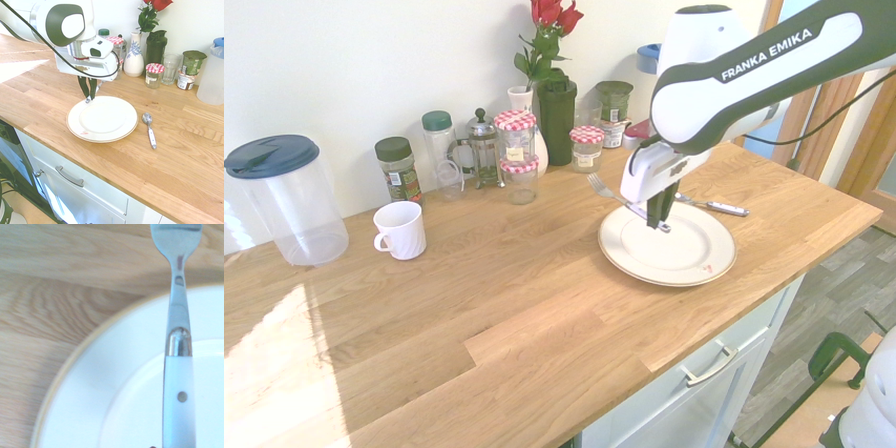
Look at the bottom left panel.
What distance separates the point at (84, 412) from the camera? Don't use digits.
Answer: twenty centimetres
How much is the distance from the point at (138, 309) to the point at (219, 278)? Don't use digits.
Answer: eight centimetres
What's the depth of the point at (109, 290) in this frame? Don't use digits.
Answer: twenty-three centimetres
Which is farther from the spot the photo was taken from, the point at (138, 309) or the point at (219, 278)?
Answer: the point at (219, 278)
Along the viewing direction, how far away is the point at (124, 440)? Don't use digits.
Answer: twenty-one centimetres
Distance between the point at (124, 440) and the point at (151, 334) please
Don't use digits.
Answer: eight centimetres
Please report the distance between the lens and the point at (113, 246). Don't use digits.
Answer: twenty-three centimetres
How far away does the point at (151, 334) sit from the point where this was shot? Don't use digits.
Answer: twenty-one centimetres
